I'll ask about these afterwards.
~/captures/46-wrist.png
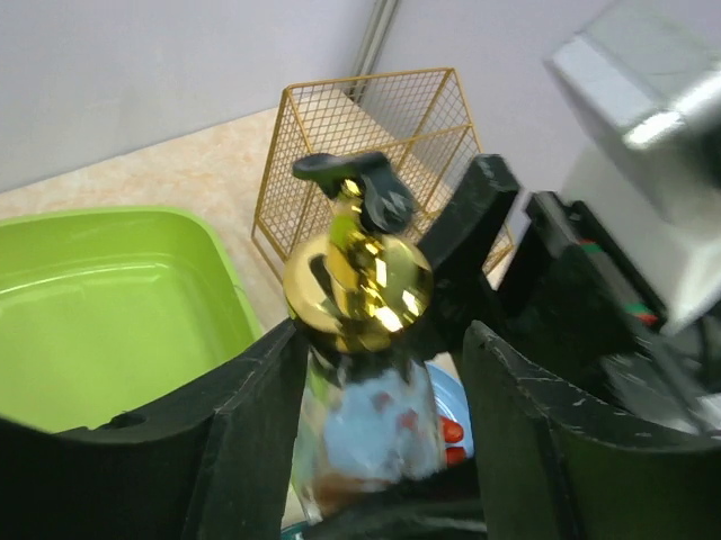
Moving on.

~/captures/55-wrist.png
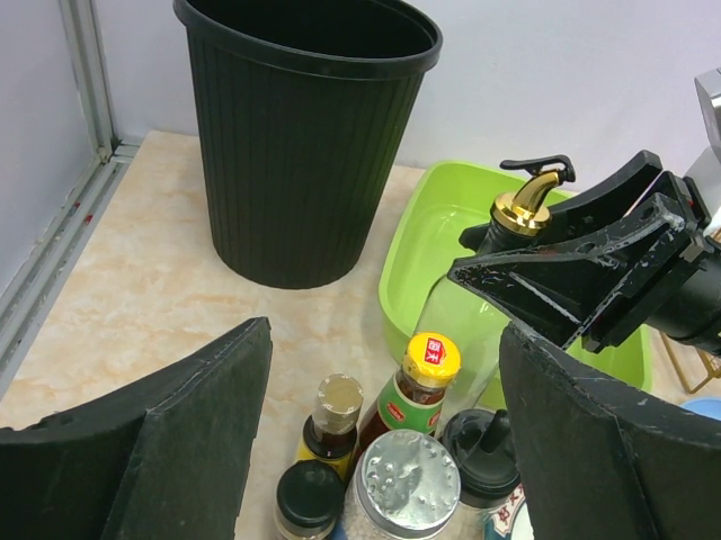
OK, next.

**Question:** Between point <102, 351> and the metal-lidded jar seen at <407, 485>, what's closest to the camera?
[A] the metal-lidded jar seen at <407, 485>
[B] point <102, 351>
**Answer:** [A] the metal-lidded jar seen at <407, 485>

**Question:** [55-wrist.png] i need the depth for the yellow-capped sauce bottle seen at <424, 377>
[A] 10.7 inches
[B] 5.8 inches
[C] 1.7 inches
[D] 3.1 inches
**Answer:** [A] 10.7 inches

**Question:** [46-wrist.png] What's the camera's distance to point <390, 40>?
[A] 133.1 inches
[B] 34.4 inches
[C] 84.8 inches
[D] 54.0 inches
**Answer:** [B] 34.4 inches

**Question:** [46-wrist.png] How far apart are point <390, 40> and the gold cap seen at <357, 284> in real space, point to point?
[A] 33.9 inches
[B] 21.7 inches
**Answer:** [A] 33.9 inches

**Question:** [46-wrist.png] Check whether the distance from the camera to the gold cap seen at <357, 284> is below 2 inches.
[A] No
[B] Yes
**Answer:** [A] No

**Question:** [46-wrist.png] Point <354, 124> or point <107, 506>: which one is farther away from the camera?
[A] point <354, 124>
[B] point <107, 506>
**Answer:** [A] point <354, 124>

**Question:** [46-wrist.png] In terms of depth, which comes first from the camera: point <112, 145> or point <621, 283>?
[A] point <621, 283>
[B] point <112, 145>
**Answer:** [A] point <621, 283>

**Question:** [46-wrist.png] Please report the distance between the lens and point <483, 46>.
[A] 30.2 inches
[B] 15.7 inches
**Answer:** [A] 30.2 inches

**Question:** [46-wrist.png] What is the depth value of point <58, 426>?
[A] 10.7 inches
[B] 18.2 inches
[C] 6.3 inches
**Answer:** [B] 18.2 inches

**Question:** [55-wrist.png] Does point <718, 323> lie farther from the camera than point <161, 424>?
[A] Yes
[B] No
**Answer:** [A] Yes

